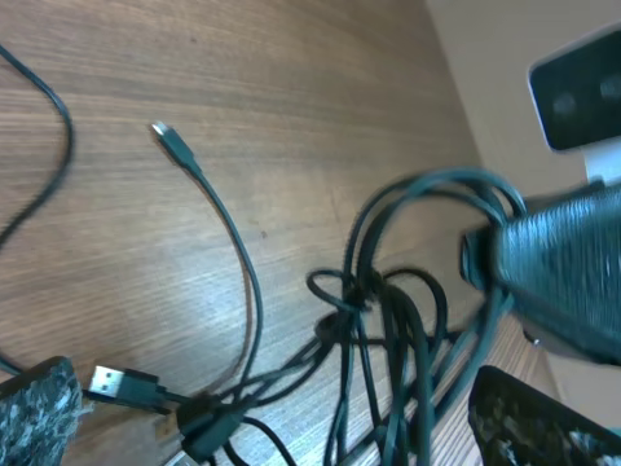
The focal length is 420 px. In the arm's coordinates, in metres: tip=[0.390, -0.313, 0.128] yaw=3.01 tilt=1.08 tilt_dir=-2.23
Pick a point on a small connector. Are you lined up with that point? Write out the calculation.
Small connector: at (171, 141)
Where the gripper would land, going straight down: (67, 395)
Error right in the picture: about 0.030 m
Error up in the picture: about 0.150 m
Picture right, in the arm's axes = (cos(yaw), sin(yaw)) = (cos(3.01), sin(3.01)) = (-0.991, 0.131)
Picture up, in the arm's axes = (-sin(yaw), cos(yaw)) = (-0.131, -0.991)
Move = error right * picture right + error up * picture up = 0.030 * (-0.991, 0.131) + 0.150 * (-0.131, -0.991) = (-0.049, -0.145) m
Goal = tip + move = (0.390, -0.313) + (-0.049, -0.145) = (0.341, -0.458) m
Distance to move = sqrt((-0.049)^2 + (-0.145)^2) = 0.153 m
Lined up (within 0.02 m)? 0.153 >= 0.02, so no
